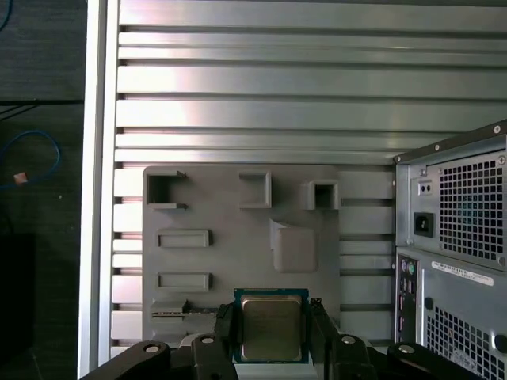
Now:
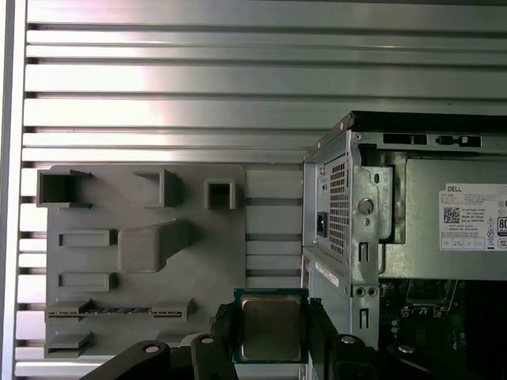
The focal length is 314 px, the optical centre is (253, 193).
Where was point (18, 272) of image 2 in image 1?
[112, 272]
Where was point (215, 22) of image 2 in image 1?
[305, 25]
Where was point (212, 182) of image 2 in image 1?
[318, 183]
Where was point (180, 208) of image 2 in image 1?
[275, 209]
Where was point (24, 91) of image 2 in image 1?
[117, 92]
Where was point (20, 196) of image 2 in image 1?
[114, 197]
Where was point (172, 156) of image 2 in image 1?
[265, 157]
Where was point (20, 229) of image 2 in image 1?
[113, 230]
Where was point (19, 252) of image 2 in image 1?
[113, 252]
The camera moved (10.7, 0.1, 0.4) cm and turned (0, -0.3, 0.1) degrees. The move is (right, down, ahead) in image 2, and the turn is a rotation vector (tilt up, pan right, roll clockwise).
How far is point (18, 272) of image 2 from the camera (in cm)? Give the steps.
Same point in image 1: (112, 272)
Lens distortion: small
Corrected for the turn = (112, 272) rotated by (0, 0.3, -0.1) degrees = (114, 272)
Shift in x = 114 - 18 = 96 px
Pixels from centre = 114 - 253 = -139 px
Depth = (focal length * move right - pixels from centre * move ahead) / shift = (314 * 10.7 - (-139) * 0.4) / 96 = (3359.8 - (-55.6)) / 96 = 3415.4 / 96 = 35.6 cm
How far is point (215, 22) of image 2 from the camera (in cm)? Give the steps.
Same point in image 1: (305, 25)
Lens distortion: small
Corrected for the turn = (305, 25) rotated by (0, 0.3, -0.1) degrees = (306, 25)
Shift in x = 306 - 215 = 91 px
Pixels from centre = 306 - 253 = 53 px
Depth = (focal length * move right - pixels from centre * move ahead) / shift = (314 * 10.7 - 53 * 0.4) / 91 = (3359.8 - 21.2) / 91 = 3338.6 / 91 = 36.7 cm
